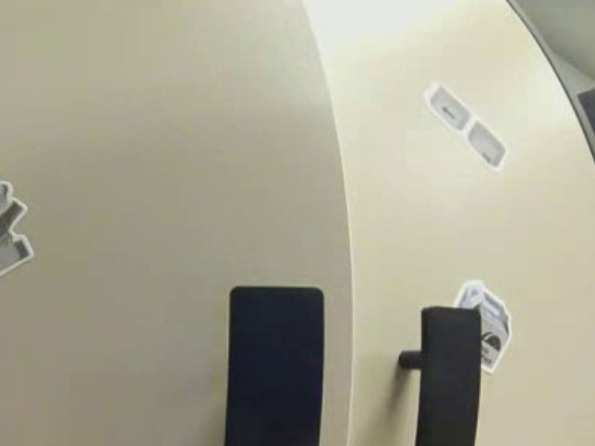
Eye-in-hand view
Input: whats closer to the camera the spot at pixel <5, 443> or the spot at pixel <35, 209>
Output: spot at pixel <5, 443>
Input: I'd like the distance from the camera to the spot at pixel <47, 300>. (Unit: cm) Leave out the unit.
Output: 17.4
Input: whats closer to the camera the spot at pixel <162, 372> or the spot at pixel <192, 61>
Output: spot at pixel <162, 372>
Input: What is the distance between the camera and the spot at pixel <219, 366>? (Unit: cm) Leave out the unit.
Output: 18.2
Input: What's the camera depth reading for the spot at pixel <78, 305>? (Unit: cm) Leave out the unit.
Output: 17.7
